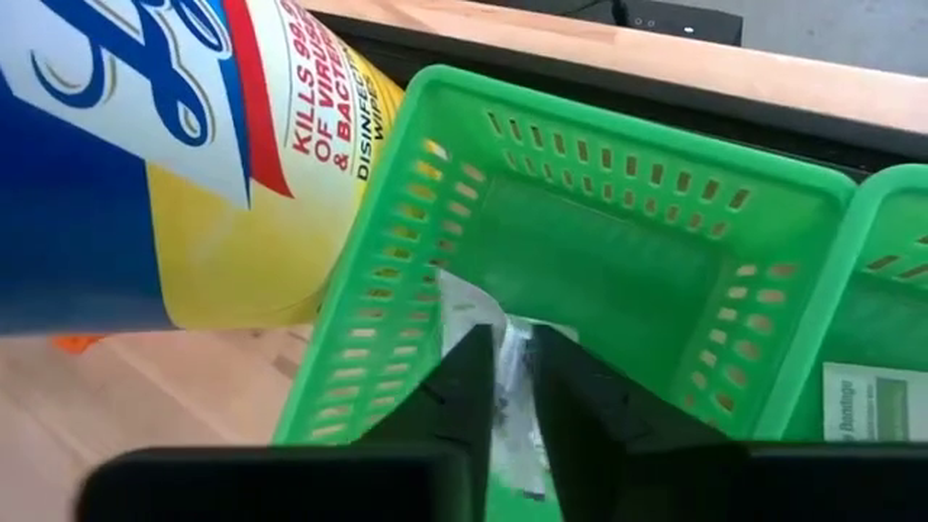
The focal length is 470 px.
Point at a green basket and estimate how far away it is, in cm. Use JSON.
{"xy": [640, 231], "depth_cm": 16.0}
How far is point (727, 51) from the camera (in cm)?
16.0
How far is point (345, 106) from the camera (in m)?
0.128
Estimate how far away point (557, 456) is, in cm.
8.7
